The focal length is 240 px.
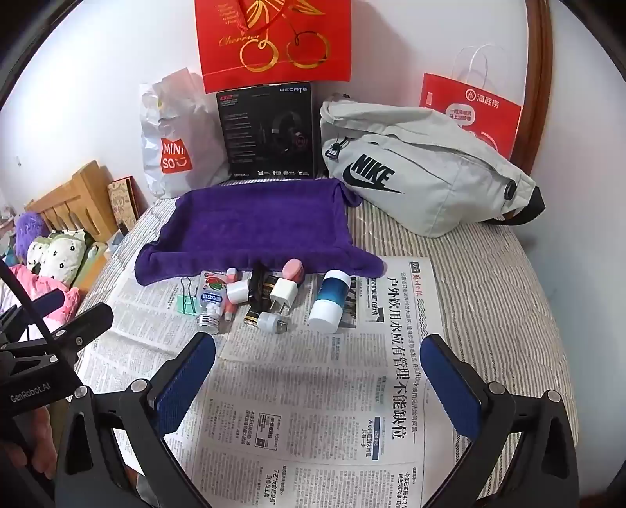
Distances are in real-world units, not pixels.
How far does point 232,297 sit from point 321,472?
0.767ft

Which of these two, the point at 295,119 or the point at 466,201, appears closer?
the point at 466,201

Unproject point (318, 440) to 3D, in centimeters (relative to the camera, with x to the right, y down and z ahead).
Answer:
(0.0, 17.6, 19.5)

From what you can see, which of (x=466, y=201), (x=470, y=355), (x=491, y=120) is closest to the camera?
(x=470, y=355)

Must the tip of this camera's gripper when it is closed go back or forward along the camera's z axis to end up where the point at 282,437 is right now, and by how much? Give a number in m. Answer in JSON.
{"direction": "forward", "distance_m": 0.067}

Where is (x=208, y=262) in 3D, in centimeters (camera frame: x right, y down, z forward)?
(-16.6, -0.5, 33.8)

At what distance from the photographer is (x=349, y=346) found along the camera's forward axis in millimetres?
268

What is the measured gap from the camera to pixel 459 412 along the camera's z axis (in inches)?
2.52

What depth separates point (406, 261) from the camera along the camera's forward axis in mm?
345

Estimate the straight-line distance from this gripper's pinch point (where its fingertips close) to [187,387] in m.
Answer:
0.08

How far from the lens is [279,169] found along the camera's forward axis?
530 mm

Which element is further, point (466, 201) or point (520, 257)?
point (520, 257)

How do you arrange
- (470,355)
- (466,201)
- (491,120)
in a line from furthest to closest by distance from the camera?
(491,120)
(466,201)
(470,355)

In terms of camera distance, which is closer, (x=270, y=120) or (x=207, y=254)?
(x=207, y=254)

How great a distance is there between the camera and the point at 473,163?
10.63 inches

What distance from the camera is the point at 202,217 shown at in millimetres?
447

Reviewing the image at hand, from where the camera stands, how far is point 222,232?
16.27 inches

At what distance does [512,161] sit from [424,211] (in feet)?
1.43

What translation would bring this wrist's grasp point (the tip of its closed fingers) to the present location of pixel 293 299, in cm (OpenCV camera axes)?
(-3.3, 0.8, 17.9)

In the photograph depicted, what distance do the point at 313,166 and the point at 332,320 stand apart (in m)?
0.39

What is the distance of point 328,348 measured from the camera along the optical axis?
0.880 feet

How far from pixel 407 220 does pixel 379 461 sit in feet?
1.20

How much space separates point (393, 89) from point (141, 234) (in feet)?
2.20

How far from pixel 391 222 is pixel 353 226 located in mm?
73

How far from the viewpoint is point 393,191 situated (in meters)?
0.38

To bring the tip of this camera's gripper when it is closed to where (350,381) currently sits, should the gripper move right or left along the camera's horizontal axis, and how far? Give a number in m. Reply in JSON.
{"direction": "right", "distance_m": 0.033}

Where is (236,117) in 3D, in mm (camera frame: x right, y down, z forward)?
(-180, -323, 432)
